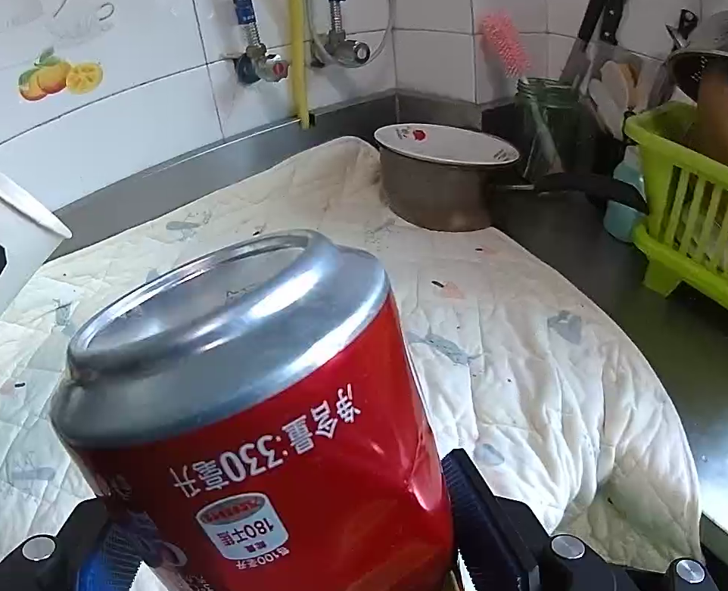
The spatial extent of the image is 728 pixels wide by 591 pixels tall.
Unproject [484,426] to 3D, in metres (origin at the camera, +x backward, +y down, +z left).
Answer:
(-0.333, 0.096, -0.092)

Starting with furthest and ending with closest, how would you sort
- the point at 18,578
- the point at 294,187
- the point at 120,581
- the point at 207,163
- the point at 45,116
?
the point at 294,187 → the point at 207,163 → the point at 45,116 → the point at 120,581 → the point at 18,578

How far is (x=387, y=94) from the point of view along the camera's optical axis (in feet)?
2.337

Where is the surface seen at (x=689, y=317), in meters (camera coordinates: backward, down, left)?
(-0.434, 0.015, -0.370)

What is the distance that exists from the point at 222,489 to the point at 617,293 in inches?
20.10

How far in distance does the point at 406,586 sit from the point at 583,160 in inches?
27.13

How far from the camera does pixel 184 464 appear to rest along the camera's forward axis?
5.7 cm

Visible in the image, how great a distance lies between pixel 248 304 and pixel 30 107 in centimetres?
51.9

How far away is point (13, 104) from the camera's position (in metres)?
0.373

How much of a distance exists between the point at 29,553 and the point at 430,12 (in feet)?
2.411

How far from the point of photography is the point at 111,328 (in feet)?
0.238

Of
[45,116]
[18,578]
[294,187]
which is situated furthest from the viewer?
[294,187]

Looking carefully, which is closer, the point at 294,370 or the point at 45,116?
the point at 294,370

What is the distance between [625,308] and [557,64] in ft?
1.629

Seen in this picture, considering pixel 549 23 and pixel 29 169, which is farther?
pixel 549 23

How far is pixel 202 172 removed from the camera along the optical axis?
0.554 m

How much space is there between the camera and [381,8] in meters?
0.630

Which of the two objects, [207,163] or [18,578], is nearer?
[18,578]

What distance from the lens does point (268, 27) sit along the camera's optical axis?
537 mm

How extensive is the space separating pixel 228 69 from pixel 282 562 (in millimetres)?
603

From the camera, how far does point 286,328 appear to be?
6.4 cm

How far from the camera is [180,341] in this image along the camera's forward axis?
62 millimetres

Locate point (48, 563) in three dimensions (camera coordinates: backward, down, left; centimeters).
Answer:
(-5.8, 4.7, 5.5)
